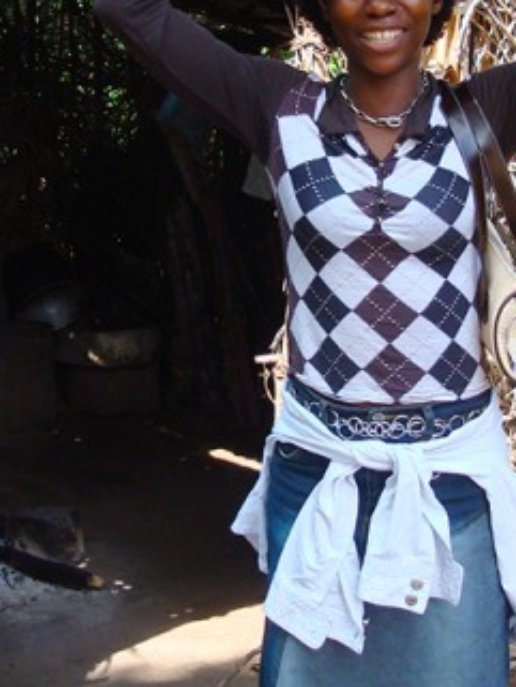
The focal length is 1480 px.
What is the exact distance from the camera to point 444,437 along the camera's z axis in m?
2.35

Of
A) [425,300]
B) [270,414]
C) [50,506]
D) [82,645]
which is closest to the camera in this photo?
[425,300]

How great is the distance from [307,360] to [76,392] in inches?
250

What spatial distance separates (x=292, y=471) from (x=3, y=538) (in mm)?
3697

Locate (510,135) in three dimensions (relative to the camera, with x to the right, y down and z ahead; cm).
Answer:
(40, -33, 236)

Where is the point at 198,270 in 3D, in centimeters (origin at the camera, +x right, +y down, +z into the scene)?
(-35, -43, 862)

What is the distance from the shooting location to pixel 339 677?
2407mm

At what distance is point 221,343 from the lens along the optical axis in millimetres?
8577

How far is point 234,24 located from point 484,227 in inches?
244

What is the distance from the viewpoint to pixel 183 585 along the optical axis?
5793 millimetres

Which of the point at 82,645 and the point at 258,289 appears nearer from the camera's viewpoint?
the point at 82,645

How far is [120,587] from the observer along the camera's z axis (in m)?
5.79

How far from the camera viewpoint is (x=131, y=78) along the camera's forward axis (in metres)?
8.53

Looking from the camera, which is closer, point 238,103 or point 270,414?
point 238,103

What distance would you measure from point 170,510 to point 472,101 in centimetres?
469

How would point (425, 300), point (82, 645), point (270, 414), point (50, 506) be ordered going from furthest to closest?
point (270, 414)
point (50, 506)
point (82, 645)
point (425, 300)

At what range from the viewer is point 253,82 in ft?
7.82

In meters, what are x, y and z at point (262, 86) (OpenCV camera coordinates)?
(0.01, -0.42, 2.39)

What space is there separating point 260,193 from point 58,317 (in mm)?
3489

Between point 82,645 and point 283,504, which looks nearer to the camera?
point 283,504

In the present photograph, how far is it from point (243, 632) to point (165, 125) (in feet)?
11.0

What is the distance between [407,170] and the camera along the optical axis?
230 centimetres

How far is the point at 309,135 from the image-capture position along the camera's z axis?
2.33 m
